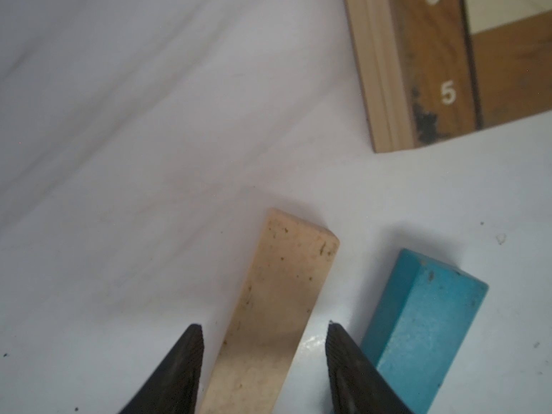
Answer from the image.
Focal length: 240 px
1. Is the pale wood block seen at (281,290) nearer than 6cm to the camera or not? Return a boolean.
False
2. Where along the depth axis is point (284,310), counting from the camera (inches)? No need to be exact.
4in.
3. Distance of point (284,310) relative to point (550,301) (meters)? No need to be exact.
0.12m.
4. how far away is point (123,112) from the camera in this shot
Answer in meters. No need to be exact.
0.10m.
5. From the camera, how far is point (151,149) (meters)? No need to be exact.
0.10m.
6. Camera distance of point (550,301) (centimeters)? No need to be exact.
11cm.
